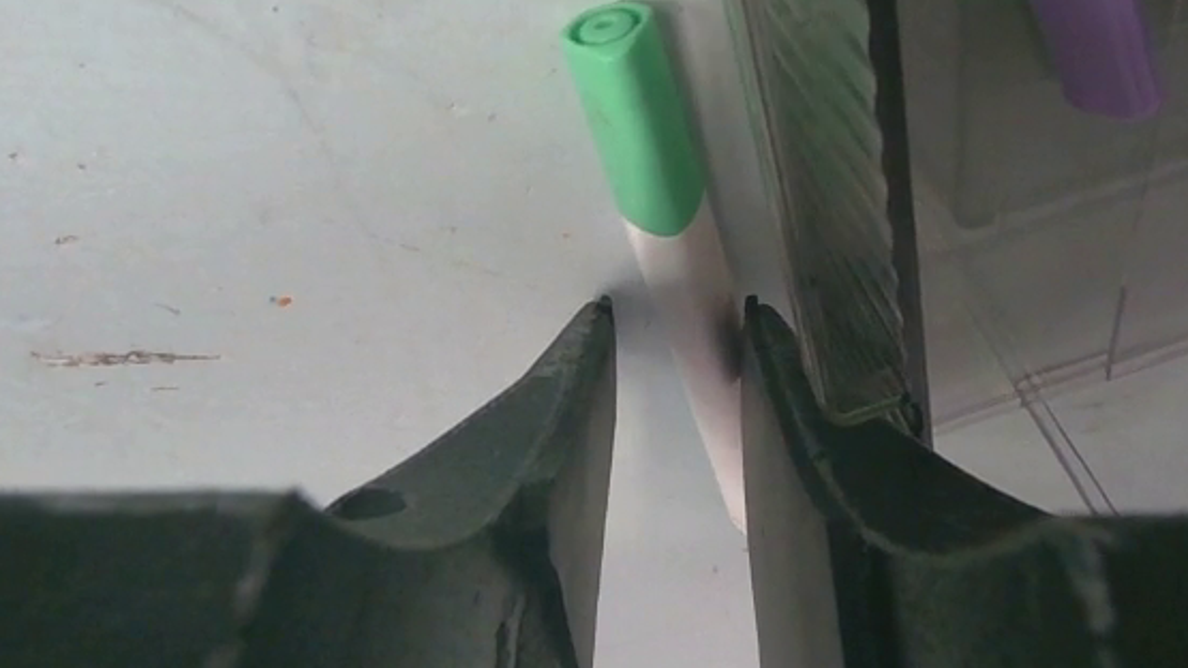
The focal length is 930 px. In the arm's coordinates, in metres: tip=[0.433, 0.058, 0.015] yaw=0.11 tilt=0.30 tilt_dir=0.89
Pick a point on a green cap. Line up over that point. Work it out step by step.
Green cap: pixel (619, 61)
Where the gripper would land: (676, 314)
Error right in the picture ≈ -0.008 m
Error up in the picture ≈ 0.051 m
Picture right, in the arm's axes = (cos(yaw), sin(yaw)) = (cos(0.11), sin(0.11)) = (0.994, 0.110)
Picture up, in the arm's axes = (-sin(yaw), cos(yaw)) = (-0.110, 0.994)
Move = error right × picture right + error up × picture up = -0.008 × (0.994, 0.110) + 0.051 × (-0.110, 0.994) = (-0.014, 0.050) m
Target = tip + move = (0.433, 0.058) + (-0.014, 0.050) = (0.419, 0.108) m
Length of the move = √((-0.014)² + 0.050²) = 0.052 m
Lined up already (within 0.02 m)? 0.052 ≥ 0.02, so no
